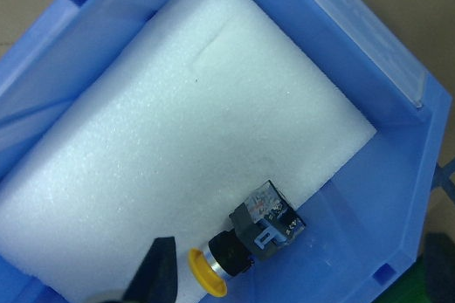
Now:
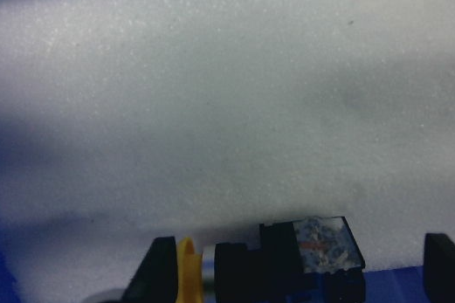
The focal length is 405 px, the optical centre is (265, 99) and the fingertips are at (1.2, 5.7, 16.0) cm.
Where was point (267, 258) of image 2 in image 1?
[236, 229]
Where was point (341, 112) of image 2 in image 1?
[226, 127]
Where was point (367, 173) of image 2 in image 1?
[265, 148]
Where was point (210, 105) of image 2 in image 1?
[156, 171]
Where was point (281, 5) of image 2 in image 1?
[155, 96]
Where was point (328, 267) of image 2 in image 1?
[265, 212]
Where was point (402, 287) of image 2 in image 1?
[325, 197]
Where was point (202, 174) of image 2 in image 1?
[179, 210]
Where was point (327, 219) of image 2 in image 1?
[261, 187]
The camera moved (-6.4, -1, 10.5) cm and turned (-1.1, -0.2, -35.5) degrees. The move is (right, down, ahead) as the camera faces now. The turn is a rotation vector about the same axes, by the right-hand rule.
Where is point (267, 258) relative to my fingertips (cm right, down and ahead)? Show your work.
Match in image 1: (236, 229)
Lens distortion: small
With the camera's turn undone = (236, 229) rotated by (1.1, 0.2, 35.5) degrees = (170, 181)
Parallax in x = 170 - 267 = -97 px
Pixels from centre = 170 - 265 = -95 px
Depth = (focal length * move right - pixels from centre * move ahead) / parallax = (405 * (-6.4) - (-95) * 10.5) / (-97) = (-2592 - (-997.5)) / (-97) = -1594.5 / (-97) = 16.4 cm
Right of the camera = (x - centre x) * depth / focal length = (267 - 265) * 16.4 / 405 = 0.1 cm
Down from the camera = (y - centre y) * depth / focal length = (258 - 99) * 16.4 / 405 = 6.4 cm
Offset = (right, down, depth) - fingertips = (0.1, 6.4, 16.4) - (1.2, 5.7, 16.0) = (-1.1, 0.7, 0.4) cm
Between the fingers? yes
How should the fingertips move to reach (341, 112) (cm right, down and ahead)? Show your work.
Match in image 1: (226, 127)
Lens distortion: small
With the camera's turn undone = (226, 127) rotated by (1.1, 0.2, 35.5) degrees = (221, 92)
Parallax in x = 221 - 341 = -120 px
Pixels from centre = 221 - 265 = -44 px
Depth = (focal length * move right - pixels from centre * move ahead) / parallax = (405 * (-6.4) - (-44) * 10.5) / (-120) = (-2592 - (-462)) / (-120) = -2130 / (-120) = 17.8 cm
Right of the camera = (x - centre x) * depth / focal length = (341 - 265) * 17.8 / 405 = 3.3 cm
Down from the camera = (y - centre y) * depth / focal length = (112 - 99) * 17.8 / 405 = 0.6 cm
Offset = (right, down, depth) - fingertips = (3.3, 0.6, 17.8) - (1.2, 5.7, 16.0) = (2.1, -5.1, 1.8) cm
Between the fingers? no
